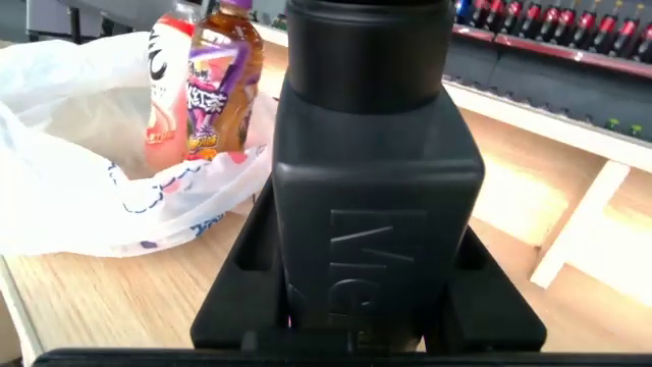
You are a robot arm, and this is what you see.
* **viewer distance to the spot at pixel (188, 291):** 26 cm
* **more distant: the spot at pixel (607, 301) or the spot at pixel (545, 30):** The spot at pixel (545, 30)
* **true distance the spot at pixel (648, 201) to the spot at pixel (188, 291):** 49 cm
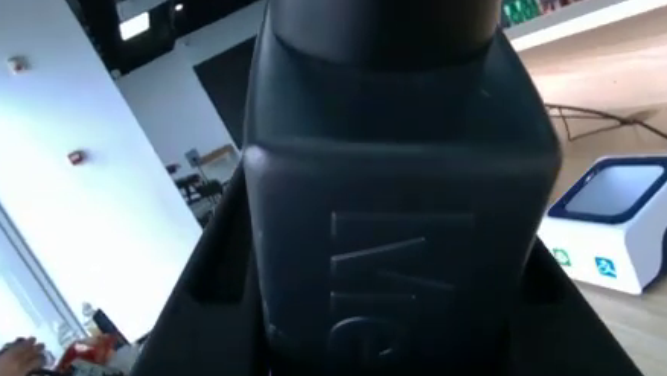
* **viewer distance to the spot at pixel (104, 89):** 295 cm
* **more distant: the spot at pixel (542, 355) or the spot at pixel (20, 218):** The spot at pixel (20, 218)
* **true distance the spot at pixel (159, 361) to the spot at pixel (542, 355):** 6 cm
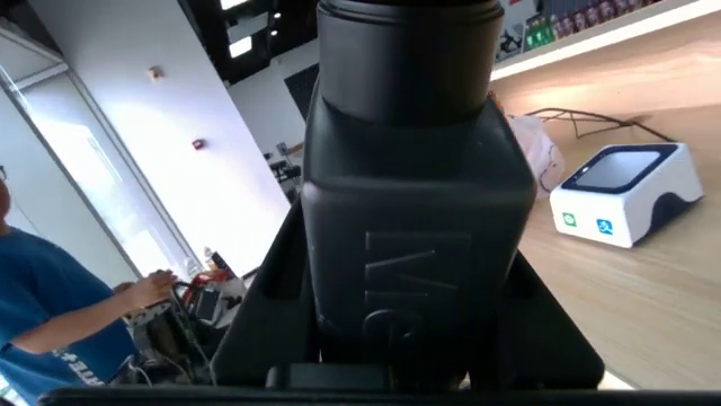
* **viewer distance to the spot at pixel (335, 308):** 7 cm
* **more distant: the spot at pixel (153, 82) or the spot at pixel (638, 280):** The spot at pixel (153, 82)
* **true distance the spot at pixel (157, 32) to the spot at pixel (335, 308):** 356 cm
